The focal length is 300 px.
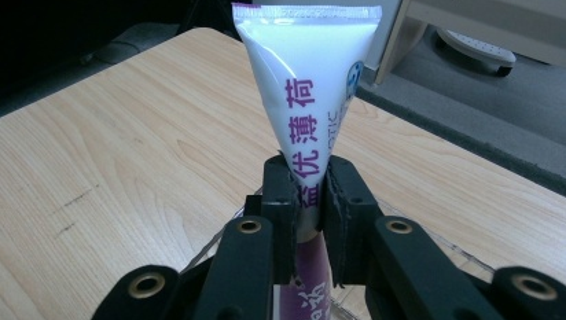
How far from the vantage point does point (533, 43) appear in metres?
0.970

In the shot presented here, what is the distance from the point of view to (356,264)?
7.8 cm

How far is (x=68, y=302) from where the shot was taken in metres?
0.197

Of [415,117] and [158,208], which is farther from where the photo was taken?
[415,117]

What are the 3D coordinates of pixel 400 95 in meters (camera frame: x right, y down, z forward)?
(0.529, -0.291, 1.347)

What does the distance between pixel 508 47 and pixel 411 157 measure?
1.026 m

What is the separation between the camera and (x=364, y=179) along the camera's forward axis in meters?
0.282

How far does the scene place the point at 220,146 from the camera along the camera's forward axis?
0.970 ft

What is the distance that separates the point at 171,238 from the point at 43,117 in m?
0.209

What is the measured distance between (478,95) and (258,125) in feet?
4.687

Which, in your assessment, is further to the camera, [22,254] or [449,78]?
[449,78]

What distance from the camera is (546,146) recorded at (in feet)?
3.895

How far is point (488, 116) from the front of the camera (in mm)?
1285

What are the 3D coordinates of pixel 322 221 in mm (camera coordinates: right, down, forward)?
(12, 20, 95)

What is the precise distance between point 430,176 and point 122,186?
28.4 centimetres

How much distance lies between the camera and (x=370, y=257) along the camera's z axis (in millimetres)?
75

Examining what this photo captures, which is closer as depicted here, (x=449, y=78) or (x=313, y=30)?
(x=313, y=30)
